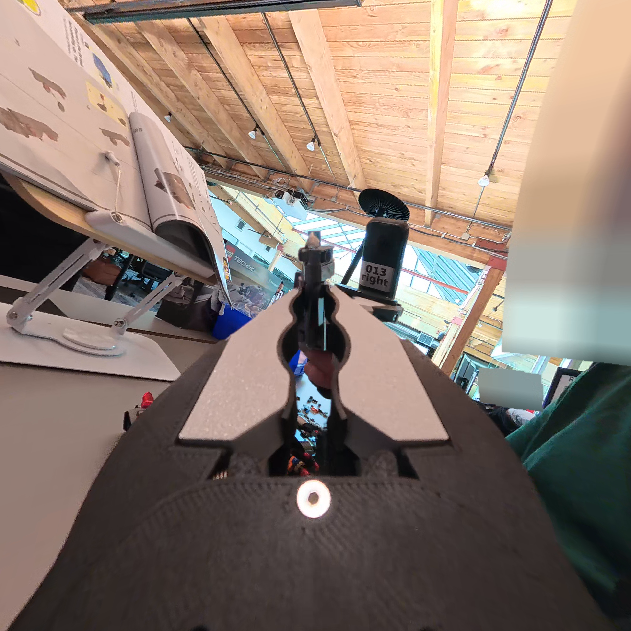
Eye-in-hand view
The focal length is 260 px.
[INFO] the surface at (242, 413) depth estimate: 69 millimetres
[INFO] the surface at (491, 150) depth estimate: 2880 millimetres
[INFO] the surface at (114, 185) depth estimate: 297 millimetres
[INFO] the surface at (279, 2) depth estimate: 2046 millimetres
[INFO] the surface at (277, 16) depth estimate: 2627 millimetres
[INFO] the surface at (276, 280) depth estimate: 1010 millimetres
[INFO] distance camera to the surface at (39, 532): 149 millimetres
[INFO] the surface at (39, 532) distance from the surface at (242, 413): 185 millimetres
